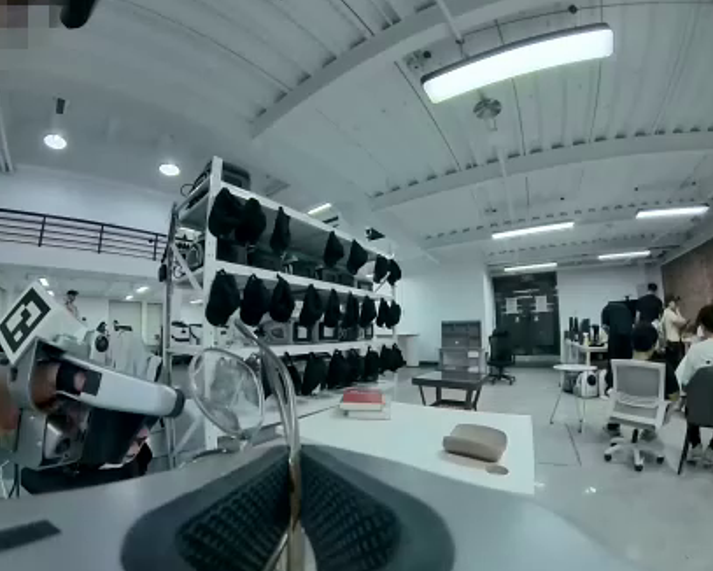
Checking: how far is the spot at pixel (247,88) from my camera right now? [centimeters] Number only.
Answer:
163.2
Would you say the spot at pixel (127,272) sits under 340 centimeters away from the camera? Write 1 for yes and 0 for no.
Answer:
0
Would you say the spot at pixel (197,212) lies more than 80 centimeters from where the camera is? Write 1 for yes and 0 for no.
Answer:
1
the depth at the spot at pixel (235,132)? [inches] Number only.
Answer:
76.6
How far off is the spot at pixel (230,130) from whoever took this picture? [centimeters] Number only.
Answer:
192.5
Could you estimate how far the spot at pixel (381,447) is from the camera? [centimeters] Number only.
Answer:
71.7
